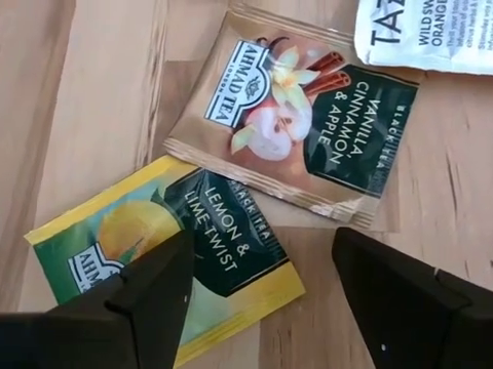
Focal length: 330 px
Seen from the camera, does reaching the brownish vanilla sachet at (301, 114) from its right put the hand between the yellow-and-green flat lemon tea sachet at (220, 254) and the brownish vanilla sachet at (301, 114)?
No.
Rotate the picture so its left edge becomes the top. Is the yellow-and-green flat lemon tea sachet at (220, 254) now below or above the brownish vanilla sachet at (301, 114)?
Above.
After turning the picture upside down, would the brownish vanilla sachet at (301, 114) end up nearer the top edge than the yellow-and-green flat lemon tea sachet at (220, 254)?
No.
